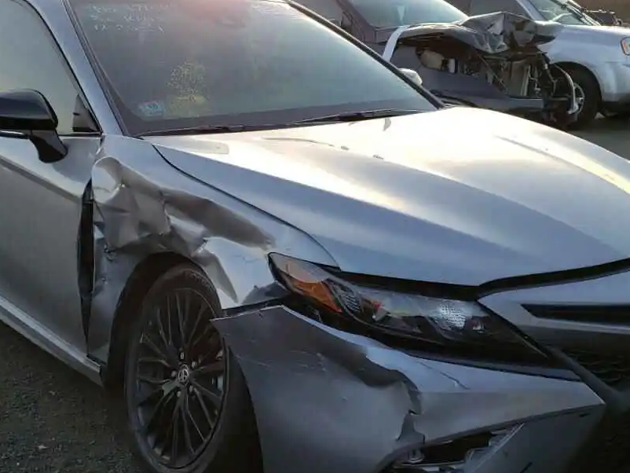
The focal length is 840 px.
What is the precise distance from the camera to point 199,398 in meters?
2.42

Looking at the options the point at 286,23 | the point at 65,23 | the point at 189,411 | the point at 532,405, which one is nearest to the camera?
the point at 532,405

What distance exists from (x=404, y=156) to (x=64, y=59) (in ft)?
4.16

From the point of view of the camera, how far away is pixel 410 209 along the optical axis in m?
2.20

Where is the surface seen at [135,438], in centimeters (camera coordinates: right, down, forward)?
(-58, 65, 265)

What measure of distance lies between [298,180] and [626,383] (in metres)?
0.98

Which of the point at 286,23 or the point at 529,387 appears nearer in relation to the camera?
the point at 529,387

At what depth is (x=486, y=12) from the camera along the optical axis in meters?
11.9

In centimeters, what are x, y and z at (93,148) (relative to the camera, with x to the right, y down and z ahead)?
(-72, -29, 274)

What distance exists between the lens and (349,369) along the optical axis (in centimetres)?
195

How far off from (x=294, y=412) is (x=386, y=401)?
260 millimetres

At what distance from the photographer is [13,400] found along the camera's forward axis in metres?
3.23

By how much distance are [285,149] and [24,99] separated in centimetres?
89

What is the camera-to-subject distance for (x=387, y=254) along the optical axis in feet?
6.66

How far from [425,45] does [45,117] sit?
6.14m

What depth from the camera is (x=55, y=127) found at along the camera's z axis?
284cm

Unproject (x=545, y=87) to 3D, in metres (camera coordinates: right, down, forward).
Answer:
(2.71, -1.74, 10.21)

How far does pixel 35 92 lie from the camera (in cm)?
283

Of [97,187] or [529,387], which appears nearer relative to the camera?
[529,387]

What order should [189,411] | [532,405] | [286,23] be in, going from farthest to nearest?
1. [286,23]
2. [189,411]
3. [532,405]

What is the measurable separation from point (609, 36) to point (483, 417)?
10.3 m

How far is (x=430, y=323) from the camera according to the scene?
1.95 metres
